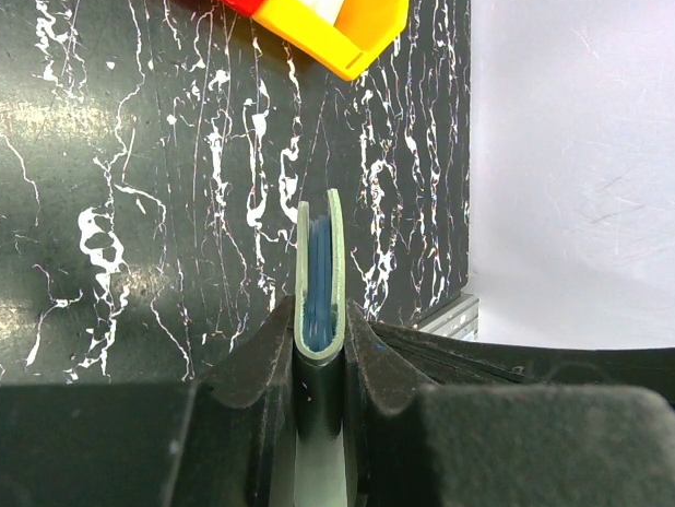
* **more remote of the point at 488,22 and the point at 203,66:** The point at 488,22
* **camera depth of the point at 457,146:** 643 mm
* **camera depth of the point at 245,471:** 55 mm
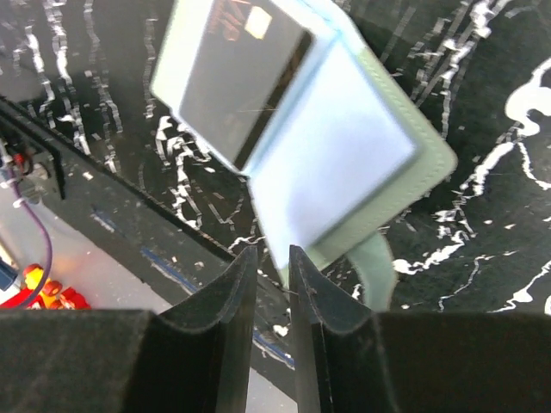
* **more remote of the point at 311,397 and the point at 353,269:** The point at 353,269
* **camera depth of the point at 379,132:** 118 mm
* **camera depth of the point at 535,262:** 149 mm
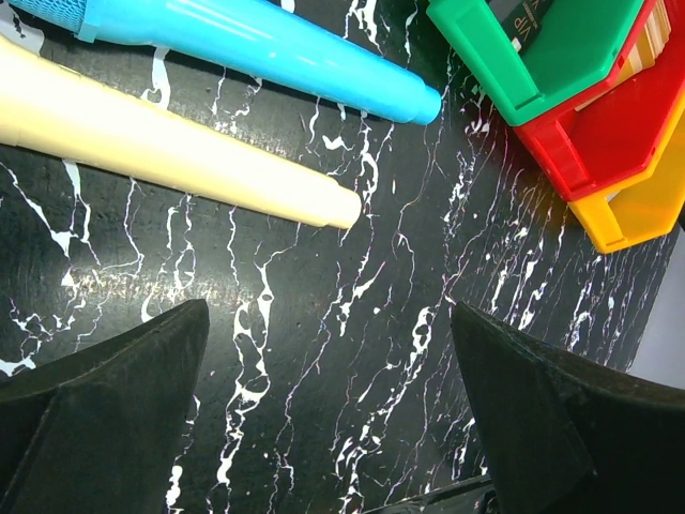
* **more remote of the point at 587,273 and the point at 563,450:** The point at 587,273
* **camera depth of the point at 180,81:** 208 mm
* **camera depth of the point at 291,192:** 229 mm
